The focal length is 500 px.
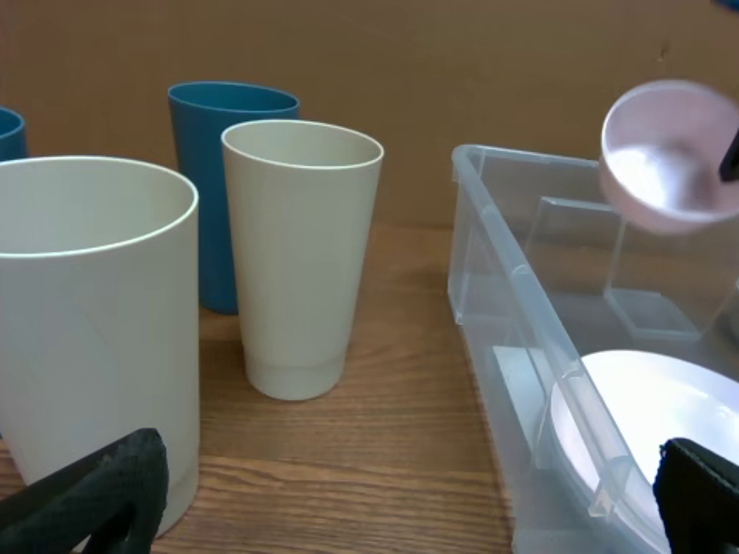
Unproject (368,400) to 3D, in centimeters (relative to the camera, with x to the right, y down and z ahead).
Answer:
(0.0, 8.5, 34.6)

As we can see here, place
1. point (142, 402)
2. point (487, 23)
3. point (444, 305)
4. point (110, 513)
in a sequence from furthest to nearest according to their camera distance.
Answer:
point (487, 23)
point (444, 305)
point (142, 402)
point (110, 513)

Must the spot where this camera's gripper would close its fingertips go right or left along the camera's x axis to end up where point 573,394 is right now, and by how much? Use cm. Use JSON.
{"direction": "right", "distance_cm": 7.0}

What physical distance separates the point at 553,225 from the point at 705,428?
22.1cm

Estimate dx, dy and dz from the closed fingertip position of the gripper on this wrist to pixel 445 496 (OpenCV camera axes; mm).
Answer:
(36, 92, 189)

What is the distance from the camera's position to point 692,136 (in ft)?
1.229

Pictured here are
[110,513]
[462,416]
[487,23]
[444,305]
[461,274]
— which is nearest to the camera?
[110,513]

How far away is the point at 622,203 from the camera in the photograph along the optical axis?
1.171ft

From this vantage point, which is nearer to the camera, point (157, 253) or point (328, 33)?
point (157, 253)

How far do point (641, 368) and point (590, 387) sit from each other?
203 millimetres

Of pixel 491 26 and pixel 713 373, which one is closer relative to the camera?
pixel 713 373

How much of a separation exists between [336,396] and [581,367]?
192mm

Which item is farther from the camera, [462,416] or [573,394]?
[462,416]

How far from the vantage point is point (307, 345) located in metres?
0.314

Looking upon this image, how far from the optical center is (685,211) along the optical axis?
1.161ft

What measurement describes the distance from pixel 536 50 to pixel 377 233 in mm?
262

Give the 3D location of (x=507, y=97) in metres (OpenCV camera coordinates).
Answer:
(0.153, -0.198, 0.540)

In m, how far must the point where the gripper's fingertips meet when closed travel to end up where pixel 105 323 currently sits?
0.123

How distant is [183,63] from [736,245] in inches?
22.70

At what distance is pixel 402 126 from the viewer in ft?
1.848

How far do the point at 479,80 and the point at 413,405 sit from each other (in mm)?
366

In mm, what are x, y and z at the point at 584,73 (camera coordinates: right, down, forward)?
(234, -222, 522)

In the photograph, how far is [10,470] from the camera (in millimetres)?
280

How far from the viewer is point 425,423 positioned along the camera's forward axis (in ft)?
1.088

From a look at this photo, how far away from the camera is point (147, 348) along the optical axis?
187 mm

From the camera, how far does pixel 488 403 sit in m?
0.336

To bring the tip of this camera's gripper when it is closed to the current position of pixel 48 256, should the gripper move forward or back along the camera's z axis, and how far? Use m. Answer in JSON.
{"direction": "forward", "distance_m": 0.057}
